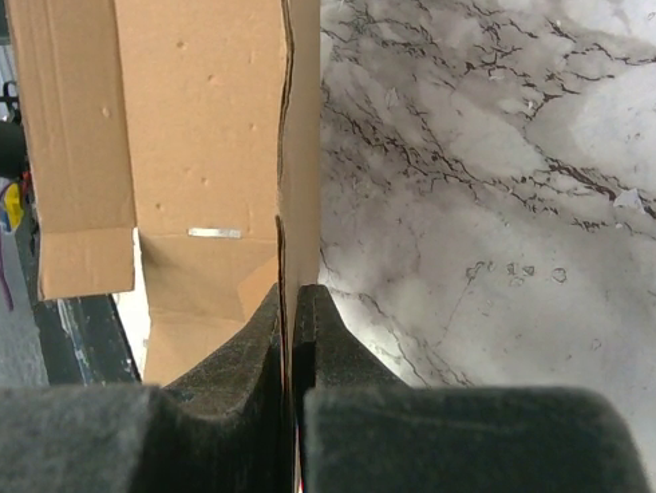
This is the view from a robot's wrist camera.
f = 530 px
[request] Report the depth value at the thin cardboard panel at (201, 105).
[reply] Looks like 16.6 centimeters.
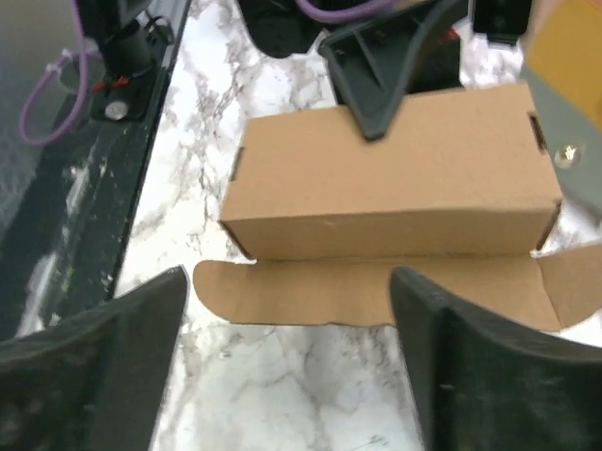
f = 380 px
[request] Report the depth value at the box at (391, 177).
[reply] Looks like 20.7 centimeters.
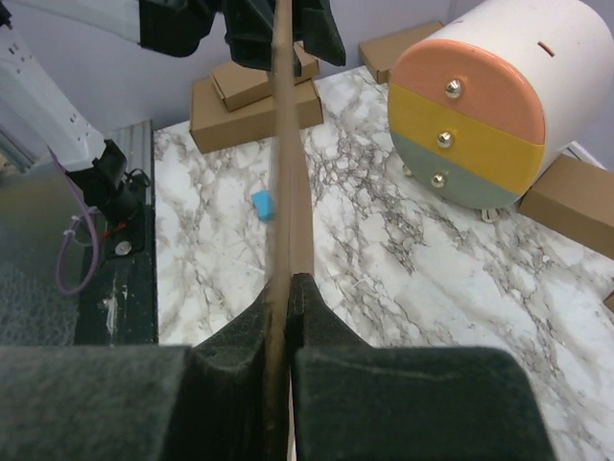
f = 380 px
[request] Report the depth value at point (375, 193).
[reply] Looks like 64.2 centimeters.
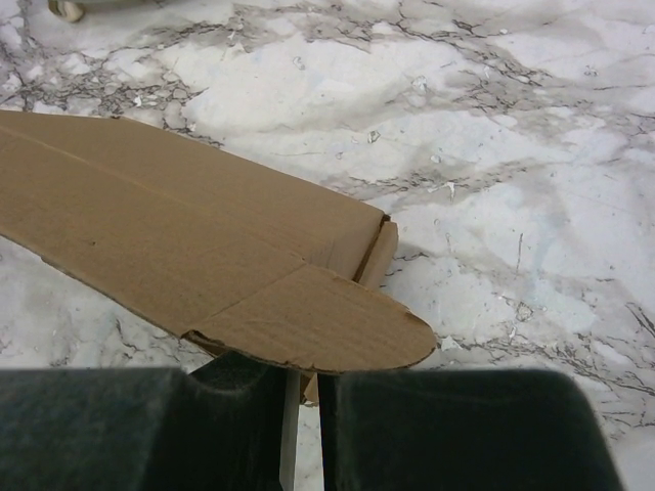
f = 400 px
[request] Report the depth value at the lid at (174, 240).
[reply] Looks like 10.7 centimeters.
